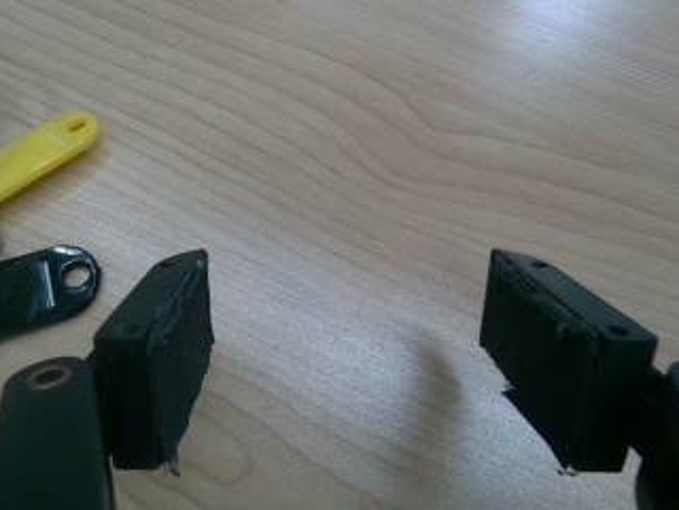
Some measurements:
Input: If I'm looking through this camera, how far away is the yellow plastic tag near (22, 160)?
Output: 12.8 cm
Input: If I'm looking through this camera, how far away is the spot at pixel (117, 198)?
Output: 13.3 cm
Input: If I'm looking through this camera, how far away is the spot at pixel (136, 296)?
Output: 7.3 cm
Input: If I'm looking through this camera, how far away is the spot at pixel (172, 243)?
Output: 12.8 cm
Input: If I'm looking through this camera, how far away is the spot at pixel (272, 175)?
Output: 14.3 cm
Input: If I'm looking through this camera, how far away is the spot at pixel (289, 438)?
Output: 10.8 cm
